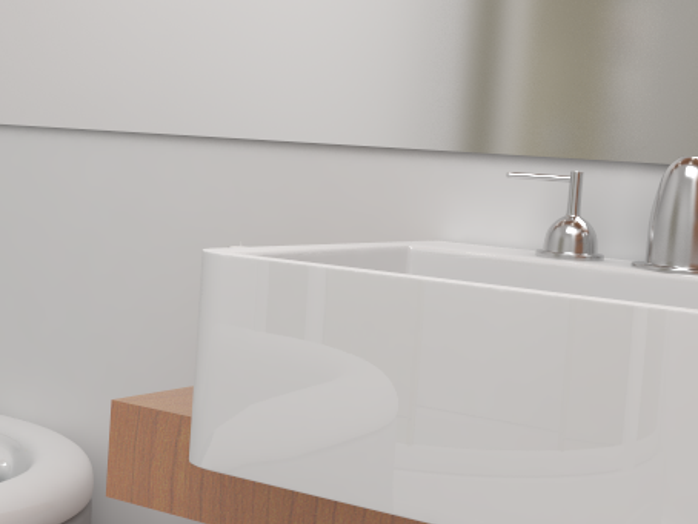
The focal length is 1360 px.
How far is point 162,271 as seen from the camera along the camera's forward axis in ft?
6.80

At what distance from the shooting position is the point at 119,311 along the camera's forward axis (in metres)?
2.12

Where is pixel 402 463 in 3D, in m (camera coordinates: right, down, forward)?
(0.05, 0.18, 1.24)

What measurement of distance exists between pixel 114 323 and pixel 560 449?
1107 millimetres

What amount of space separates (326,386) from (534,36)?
0.66 m

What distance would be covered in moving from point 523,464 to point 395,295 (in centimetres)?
19

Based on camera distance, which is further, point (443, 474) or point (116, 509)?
point (116, 509)

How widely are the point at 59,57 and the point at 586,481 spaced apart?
1.31 m

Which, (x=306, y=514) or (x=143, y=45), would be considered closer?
(x=306, y=514)

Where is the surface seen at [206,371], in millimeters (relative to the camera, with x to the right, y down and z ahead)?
(-142, 109, 1355)

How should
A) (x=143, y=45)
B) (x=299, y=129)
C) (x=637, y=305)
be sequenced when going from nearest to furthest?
(x=637, y=305), (x=299, y=129), (x=143, y=45)

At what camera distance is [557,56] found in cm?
173

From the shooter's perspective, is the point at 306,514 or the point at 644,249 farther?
the point at 644,249

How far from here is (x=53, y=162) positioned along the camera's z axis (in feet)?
7.16

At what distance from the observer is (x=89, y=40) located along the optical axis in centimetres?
212

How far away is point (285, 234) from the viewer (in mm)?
1955

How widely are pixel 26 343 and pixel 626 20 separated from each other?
3.63 ft

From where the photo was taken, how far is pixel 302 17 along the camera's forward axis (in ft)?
6.30

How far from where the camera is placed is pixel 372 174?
1.88 m

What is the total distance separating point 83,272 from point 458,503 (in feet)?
3.59

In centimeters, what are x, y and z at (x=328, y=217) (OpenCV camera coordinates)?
(-3, -6, 192)

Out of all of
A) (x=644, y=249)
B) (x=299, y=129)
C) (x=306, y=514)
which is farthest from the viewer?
(x=299, y=129)

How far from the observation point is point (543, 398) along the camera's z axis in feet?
3.84
